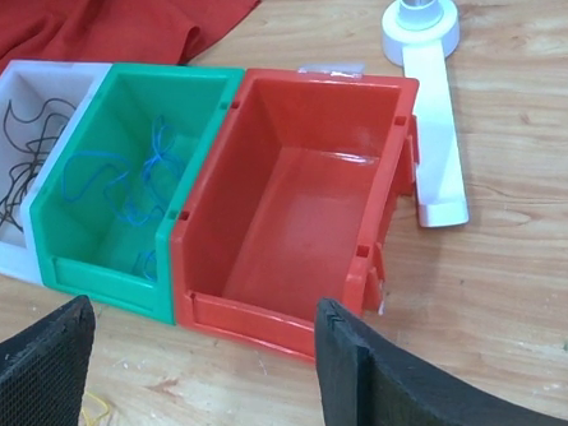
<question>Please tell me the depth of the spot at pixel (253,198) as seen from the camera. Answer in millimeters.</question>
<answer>412 millimeters</answer>
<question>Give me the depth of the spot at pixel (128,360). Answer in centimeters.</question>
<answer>38.5 centimeters</answer>
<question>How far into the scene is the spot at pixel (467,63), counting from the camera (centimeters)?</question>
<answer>44.8 centimeters</answer>
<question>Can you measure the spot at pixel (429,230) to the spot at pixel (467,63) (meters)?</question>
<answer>0.151 meters</answer>
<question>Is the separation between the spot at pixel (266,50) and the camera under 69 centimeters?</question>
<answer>yes</answer>
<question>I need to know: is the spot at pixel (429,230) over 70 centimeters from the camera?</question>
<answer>no</answer>
